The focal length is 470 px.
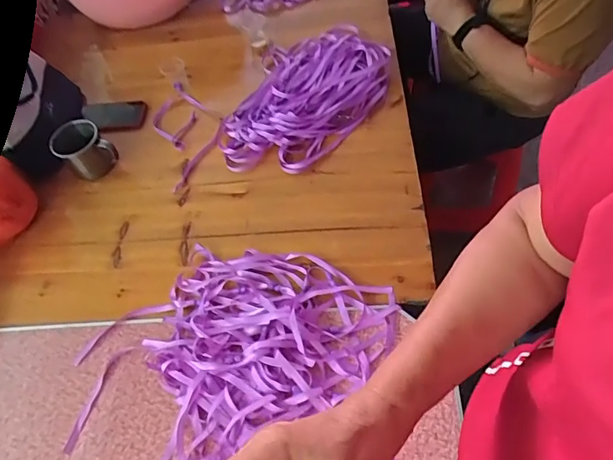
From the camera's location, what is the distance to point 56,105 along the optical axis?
0.924 meters

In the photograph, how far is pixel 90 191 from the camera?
0.879 meters

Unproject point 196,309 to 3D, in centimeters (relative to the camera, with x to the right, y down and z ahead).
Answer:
(-16.4, 11.9, 69.6)

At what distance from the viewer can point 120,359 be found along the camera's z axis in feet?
2.223

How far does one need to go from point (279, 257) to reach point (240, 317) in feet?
0.388

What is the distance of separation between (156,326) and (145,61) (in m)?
0.660

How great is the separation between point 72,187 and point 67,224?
8.5cm

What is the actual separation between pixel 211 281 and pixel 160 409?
192 millimetres

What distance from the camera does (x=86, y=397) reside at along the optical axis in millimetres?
654

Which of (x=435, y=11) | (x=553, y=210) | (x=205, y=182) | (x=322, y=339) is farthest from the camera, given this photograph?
(x=435, y=11)

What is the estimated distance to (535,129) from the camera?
3.471ft

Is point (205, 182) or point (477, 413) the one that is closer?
point (477, 413)

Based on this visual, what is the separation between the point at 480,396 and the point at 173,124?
31.93 inches

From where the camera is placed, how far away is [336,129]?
2.868 ft

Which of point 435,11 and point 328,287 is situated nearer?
point 328,287

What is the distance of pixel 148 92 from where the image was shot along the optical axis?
38.70 inches

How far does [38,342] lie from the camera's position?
71.3 cm

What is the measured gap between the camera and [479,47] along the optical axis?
0.910 m

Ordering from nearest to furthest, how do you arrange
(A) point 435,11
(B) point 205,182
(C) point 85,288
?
(C) point 85,288 < (B) point 205,182 < (A) point 435,11

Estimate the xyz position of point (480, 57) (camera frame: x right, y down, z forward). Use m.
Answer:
(0.347, -0.346, 0.932)

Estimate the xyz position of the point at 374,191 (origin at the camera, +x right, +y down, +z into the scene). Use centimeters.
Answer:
(11.4, -6.5, 78.2)

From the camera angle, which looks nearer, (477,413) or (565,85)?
(477,413)

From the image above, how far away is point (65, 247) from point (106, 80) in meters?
0.621
